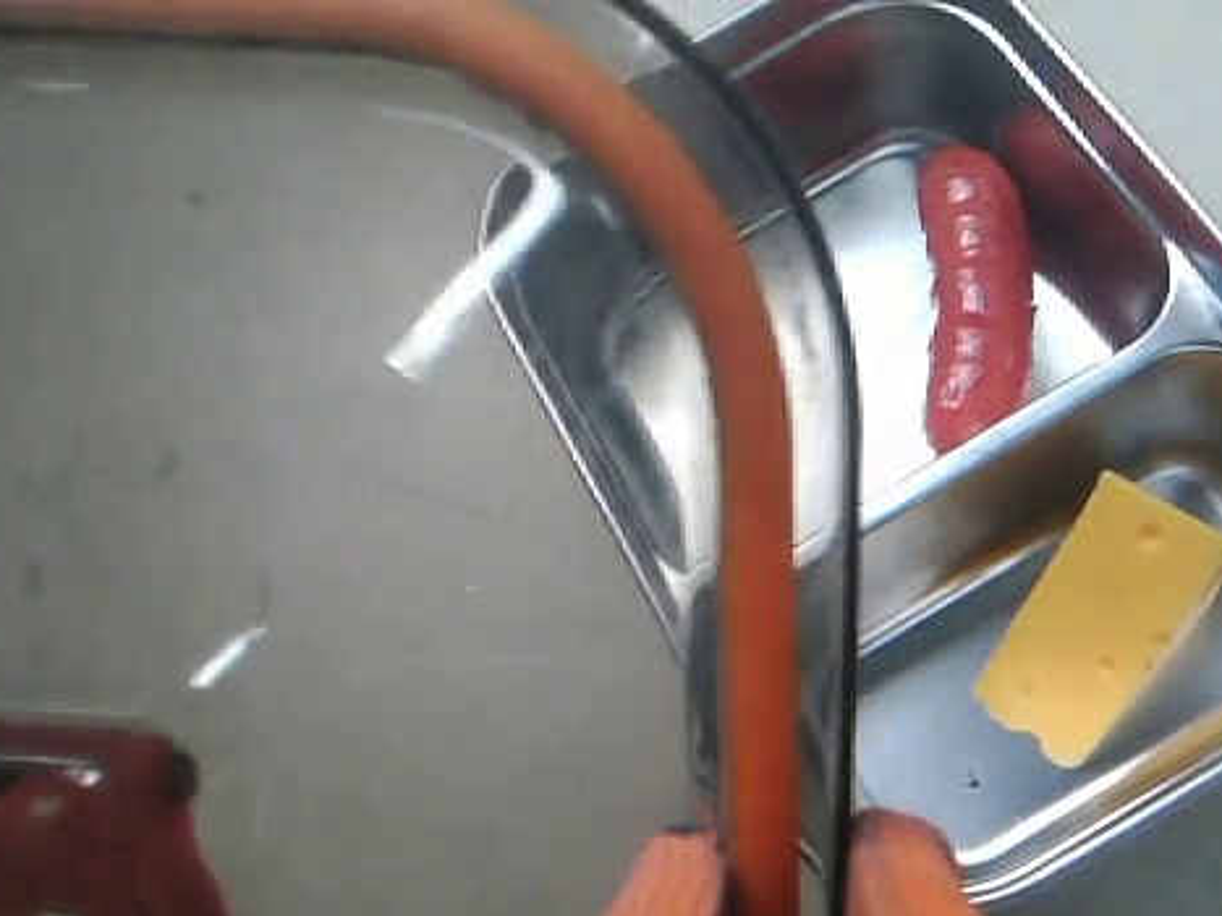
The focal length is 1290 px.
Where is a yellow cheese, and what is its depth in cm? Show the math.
Position in the image: (1129, 582)
Edges: (1034, 736), (1176, 509)
Span in pixels = sqrt((1176 - 1034)**2 + (736 - 509)**2) = 268 px
Actual span ~ 6.5 cm
Distance = focal length * actual span / span in pixels = 1290 * 6.5 / 268 = 31.3 cm
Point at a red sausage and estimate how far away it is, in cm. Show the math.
Position in the image: (972, 215)
Edges: (935, 298), (1032, 295)
Span in pixels = sqrt((1032 - 935)**2 + (298 - 295)**2) = 97 px
Actual span ~ 2.6 cm
Distance = focal length * actual span / span in pixels = 1290 * 2.6 / 97 = 34.6 cm
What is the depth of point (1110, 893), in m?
0.31
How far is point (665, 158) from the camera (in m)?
0.10
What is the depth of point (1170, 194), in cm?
29.5
